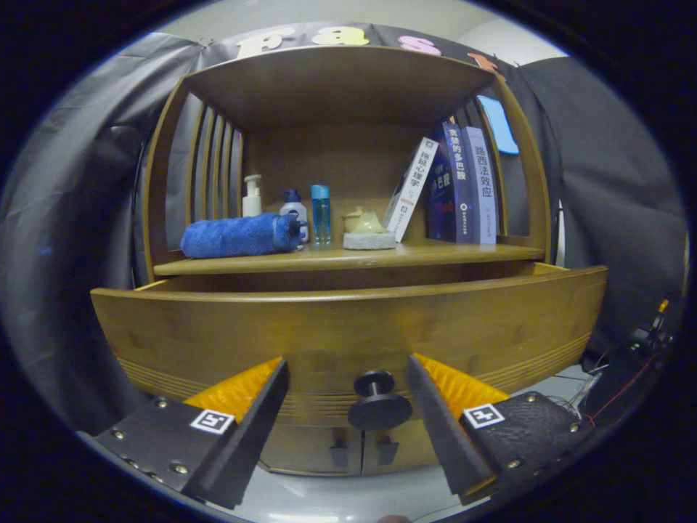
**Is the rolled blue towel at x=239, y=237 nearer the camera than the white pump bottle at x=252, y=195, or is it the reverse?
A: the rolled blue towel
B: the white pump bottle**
A

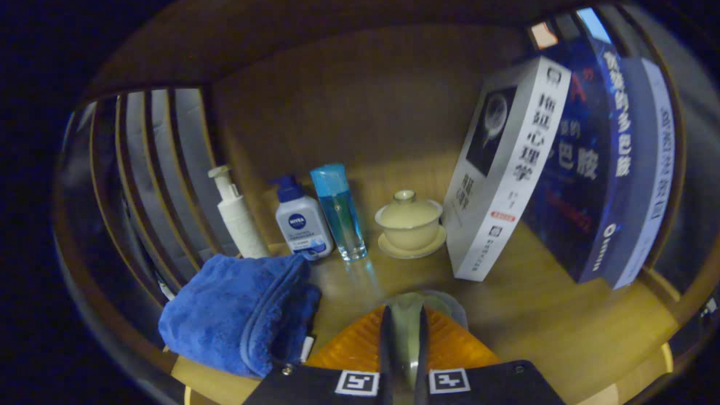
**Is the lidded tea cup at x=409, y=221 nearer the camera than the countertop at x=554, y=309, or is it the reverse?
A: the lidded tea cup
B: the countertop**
B

